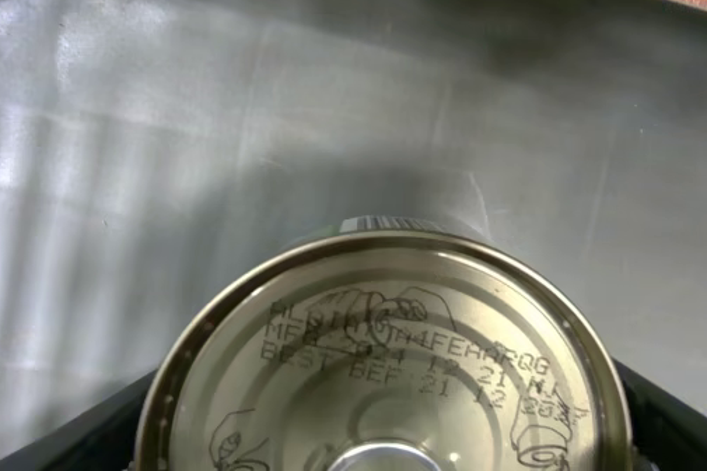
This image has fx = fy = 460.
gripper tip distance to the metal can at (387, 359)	2.9 cm
